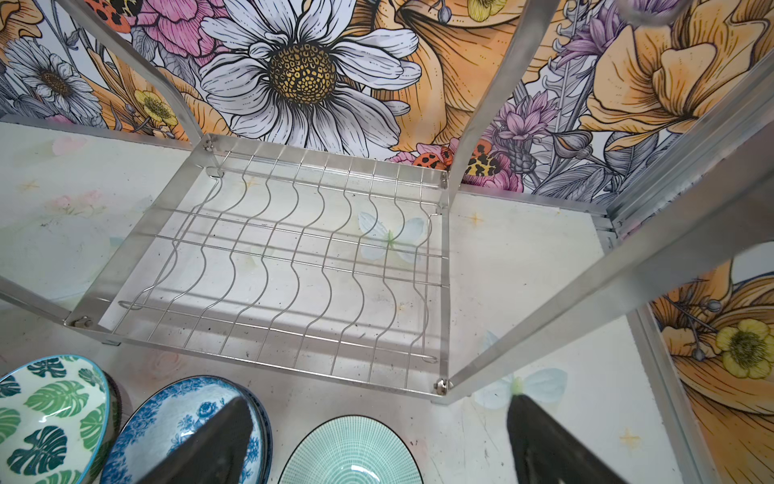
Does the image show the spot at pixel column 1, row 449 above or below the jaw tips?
below
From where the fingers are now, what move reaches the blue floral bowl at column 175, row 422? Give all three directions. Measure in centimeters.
17.9 cm left, 14.4 cm down and 9.3 cm forward
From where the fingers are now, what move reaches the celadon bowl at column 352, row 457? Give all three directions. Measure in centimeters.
2.1 cm left, 16.1 cm down and 7.4 cm forward
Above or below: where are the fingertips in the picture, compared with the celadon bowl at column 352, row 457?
above
